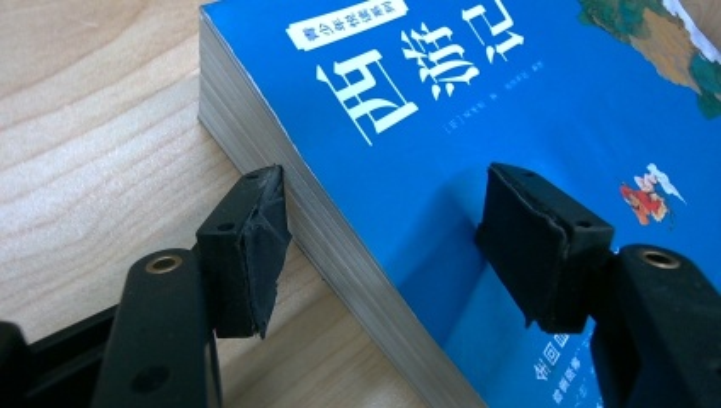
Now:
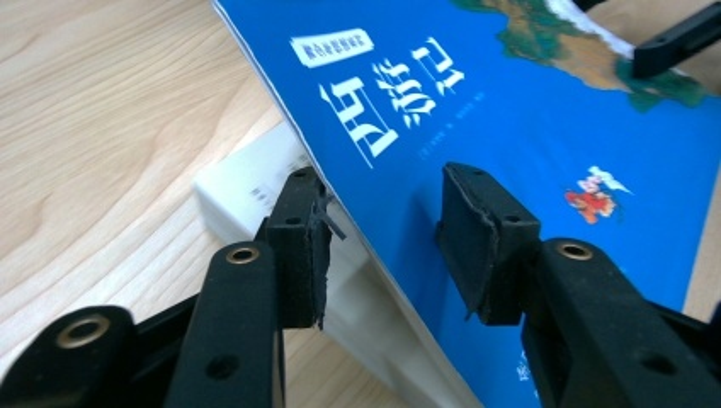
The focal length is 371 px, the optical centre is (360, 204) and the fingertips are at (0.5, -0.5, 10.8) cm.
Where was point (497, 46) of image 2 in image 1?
[573, 9]
